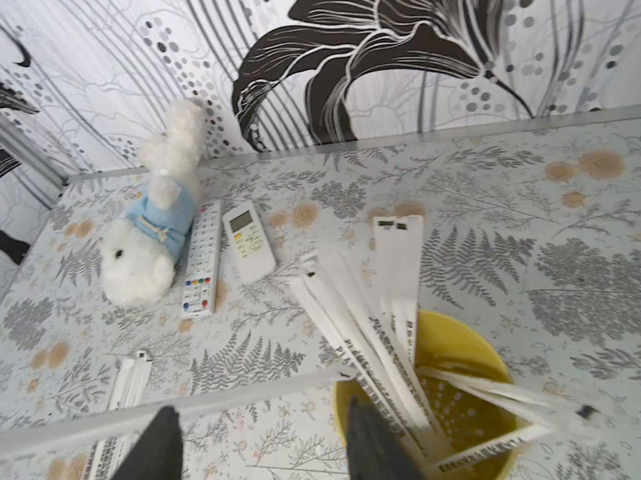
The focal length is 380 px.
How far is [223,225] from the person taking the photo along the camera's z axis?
1.952 ft

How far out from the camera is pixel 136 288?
50.4 centimetres

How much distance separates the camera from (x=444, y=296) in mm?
461

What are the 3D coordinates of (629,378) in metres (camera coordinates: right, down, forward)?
(0.263, 0.110, 0.387)

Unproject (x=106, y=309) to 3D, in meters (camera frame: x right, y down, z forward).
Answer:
(-0.349, 0.106, 0.588)

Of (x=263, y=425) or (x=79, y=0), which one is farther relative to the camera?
(x=79, y=0)

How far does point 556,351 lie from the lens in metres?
0.410

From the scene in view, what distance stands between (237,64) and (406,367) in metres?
0.452

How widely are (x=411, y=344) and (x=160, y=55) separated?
20.45 inches

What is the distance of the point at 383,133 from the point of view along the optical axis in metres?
0.619

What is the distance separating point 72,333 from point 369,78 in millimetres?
589

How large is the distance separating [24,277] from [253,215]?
50.1 centimetres

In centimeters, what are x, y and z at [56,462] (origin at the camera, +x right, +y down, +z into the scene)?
(-35.2, 27.6, 48.5)

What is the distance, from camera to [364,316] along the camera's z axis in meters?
0.286

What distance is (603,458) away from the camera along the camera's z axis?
1.201 ft

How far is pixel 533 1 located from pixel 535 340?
33.8 cm

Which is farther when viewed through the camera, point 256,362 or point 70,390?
point 70,390

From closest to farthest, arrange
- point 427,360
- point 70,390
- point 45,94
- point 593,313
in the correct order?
1. point 427,360
2. point 593,313
3. point 70,390
4. point 45,94

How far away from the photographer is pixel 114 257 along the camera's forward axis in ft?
1.670

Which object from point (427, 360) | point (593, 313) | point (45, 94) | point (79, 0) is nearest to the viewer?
point (427, 360)

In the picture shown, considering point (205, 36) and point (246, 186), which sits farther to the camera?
point (246, 186)

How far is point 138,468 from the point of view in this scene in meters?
0.071

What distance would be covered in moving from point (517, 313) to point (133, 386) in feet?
1.548
